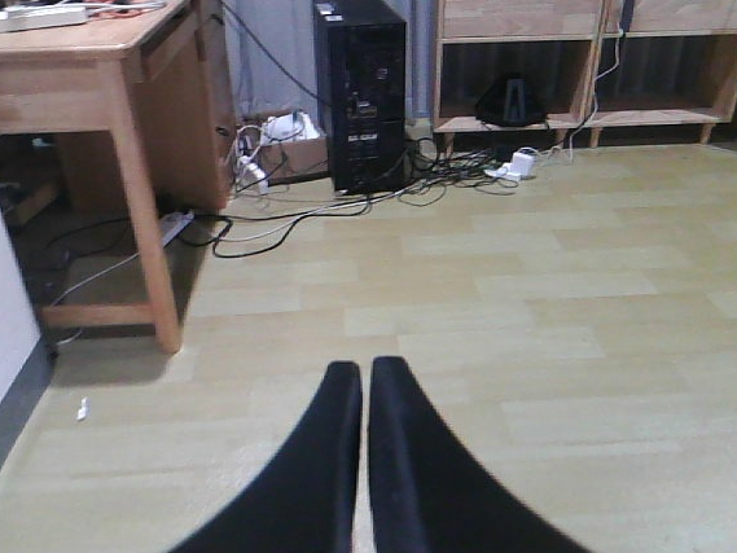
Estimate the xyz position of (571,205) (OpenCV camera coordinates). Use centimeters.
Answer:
(68.3, -24.0, 214.9)

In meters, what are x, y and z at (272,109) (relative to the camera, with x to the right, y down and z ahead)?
(-0.413, -0.719, 2.721)

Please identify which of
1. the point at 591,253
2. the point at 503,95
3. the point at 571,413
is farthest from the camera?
the point at 503,95

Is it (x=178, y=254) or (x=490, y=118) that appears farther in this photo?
(x=490, y=118)

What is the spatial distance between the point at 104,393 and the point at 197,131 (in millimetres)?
922

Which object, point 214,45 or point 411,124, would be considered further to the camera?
point 411,124

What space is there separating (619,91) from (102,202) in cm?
217.4

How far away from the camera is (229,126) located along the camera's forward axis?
2273mm

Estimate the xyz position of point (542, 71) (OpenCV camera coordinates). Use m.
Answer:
(0.741, -0.875, 2.707)

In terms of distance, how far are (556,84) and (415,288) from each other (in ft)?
4.83

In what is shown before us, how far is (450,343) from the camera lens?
5.105ft

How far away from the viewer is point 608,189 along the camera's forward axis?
2.25 meters

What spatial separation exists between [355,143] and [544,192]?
687 millimetres

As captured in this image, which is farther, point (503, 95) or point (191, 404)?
point (503, 95)

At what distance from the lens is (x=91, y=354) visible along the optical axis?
1554 mm

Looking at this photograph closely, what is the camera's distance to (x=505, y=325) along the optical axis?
1.61 m

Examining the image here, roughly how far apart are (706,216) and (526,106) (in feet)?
2.53

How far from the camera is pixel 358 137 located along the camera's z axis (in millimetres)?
2134

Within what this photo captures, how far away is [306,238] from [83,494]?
39.05 inches

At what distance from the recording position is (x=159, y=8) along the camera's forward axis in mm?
1470

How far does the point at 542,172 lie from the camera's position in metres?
2.38

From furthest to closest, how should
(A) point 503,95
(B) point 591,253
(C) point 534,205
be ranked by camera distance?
1. (A) point 503,95
2. (C) point 534,205
3. (B) point 591,253

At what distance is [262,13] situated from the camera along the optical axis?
2.58 meters
